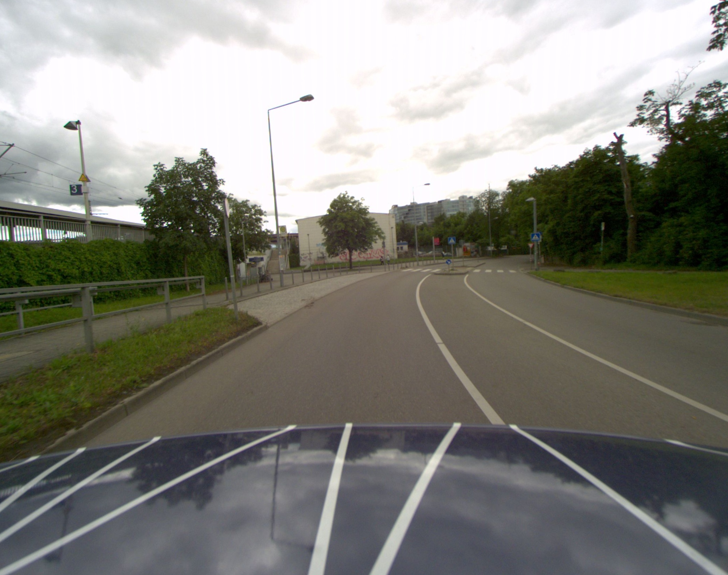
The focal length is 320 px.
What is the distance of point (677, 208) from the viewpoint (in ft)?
82.4

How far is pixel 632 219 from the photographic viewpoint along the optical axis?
2268cm

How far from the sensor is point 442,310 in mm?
10272

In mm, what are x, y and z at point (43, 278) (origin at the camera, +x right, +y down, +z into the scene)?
(-11345, -307, 10761)

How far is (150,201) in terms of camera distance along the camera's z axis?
58.0 feet

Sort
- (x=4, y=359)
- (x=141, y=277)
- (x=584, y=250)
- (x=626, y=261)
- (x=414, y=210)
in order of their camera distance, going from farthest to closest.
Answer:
(x=414, y=210)
(x=584, y=250)
(x=626, y=261)
(x=141, y=277)
(x=4, y=359)

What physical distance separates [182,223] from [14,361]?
14.2 metres

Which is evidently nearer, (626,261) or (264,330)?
(264,330)

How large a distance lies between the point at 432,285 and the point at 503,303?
265 inches

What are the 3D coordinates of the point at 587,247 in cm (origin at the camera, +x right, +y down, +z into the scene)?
(1952, -364, 2896)

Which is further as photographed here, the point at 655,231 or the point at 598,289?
the point at 655,231

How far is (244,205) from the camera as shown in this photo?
30172 millimetres

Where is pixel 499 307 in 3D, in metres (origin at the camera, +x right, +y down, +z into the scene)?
(4.36, 0.63, 10.65)

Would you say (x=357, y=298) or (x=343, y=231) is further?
(x=343, y=231)

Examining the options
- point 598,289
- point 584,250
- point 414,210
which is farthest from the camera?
point 414,210

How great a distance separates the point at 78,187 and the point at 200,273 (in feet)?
36.9

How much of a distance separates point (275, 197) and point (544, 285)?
602 inches

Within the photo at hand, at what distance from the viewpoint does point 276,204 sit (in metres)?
17.7

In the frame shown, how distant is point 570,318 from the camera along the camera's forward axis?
29.4 ft

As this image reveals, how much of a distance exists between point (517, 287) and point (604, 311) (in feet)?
22.4

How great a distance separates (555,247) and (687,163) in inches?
626

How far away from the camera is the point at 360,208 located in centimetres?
4302

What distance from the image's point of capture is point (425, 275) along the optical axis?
2618 centimetres
